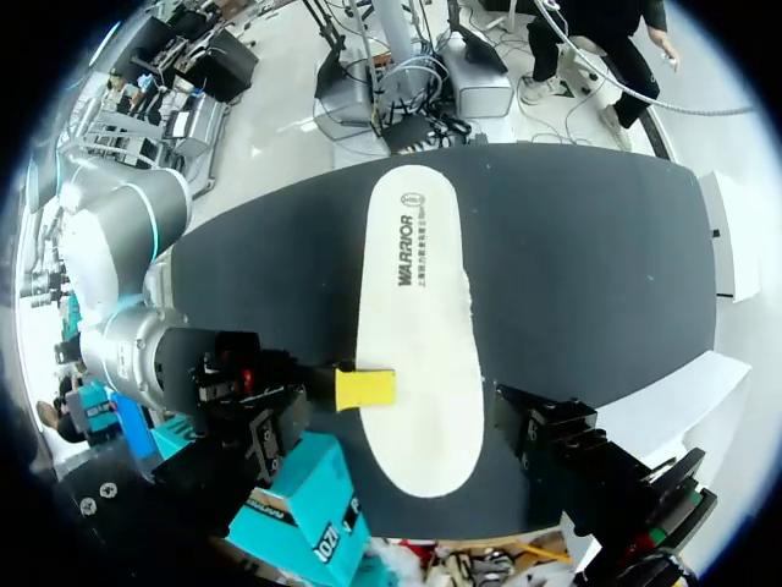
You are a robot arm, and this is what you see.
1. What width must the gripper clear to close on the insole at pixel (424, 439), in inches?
3.0 in.
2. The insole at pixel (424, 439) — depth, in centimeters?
15.6 cm.
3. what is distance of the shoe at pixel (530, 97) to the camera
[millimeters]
857 mm.
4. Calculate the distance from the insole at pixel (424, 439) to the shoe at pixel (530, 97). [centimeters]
145.8 cm.
